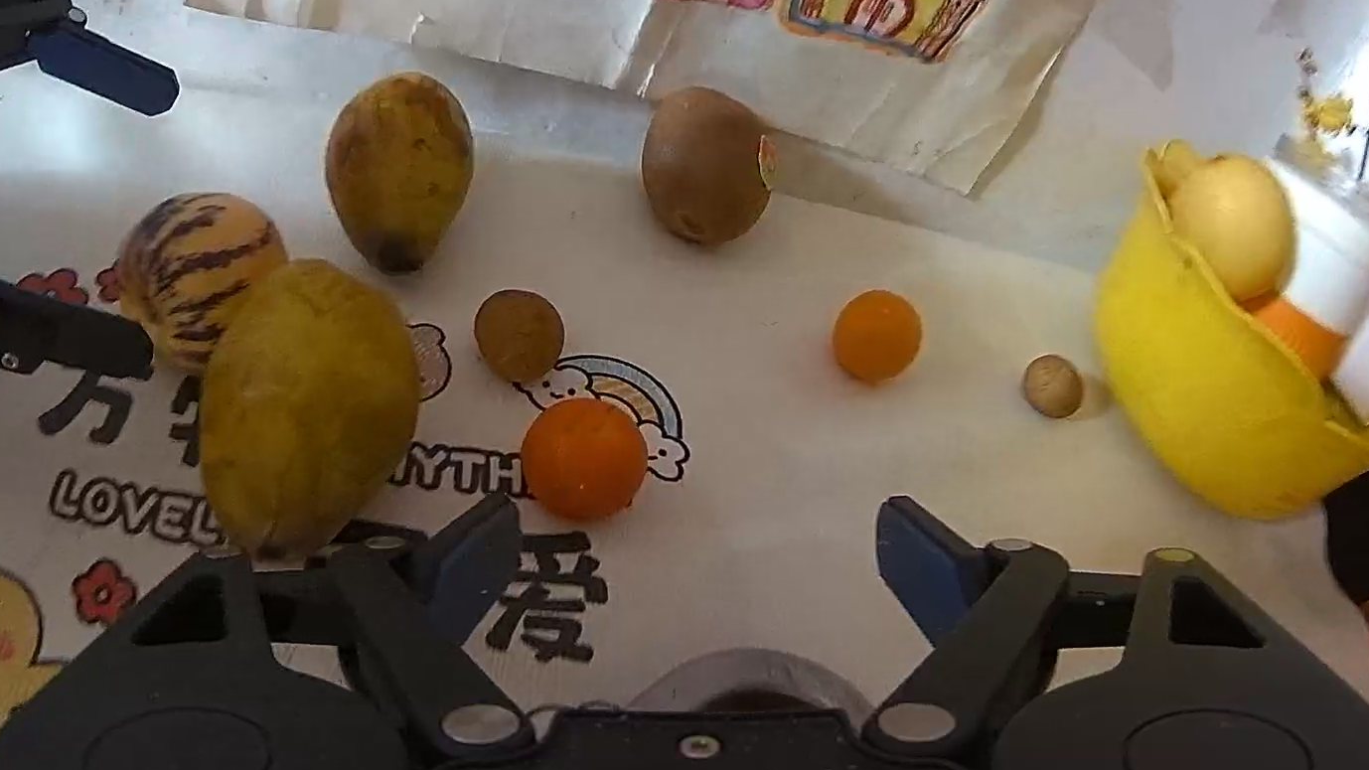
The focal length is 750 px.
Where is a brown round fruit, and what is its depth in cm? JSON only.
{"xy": [519, 333], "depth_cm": 21.3}
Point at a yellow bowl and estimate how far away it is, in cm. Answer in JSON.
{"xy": [1188, 400], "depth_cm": 27.0}
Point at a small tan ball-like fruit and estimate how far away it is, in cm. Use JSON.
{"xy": [1051, 385], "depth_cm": 29.6}
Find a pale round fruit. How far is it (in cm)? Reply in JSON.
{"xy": [1229, 229], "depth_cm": 23.0}
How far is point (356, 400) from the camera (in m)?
0.150
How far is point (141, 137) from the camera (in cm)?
23.0
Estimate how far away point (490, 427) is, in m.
0.211
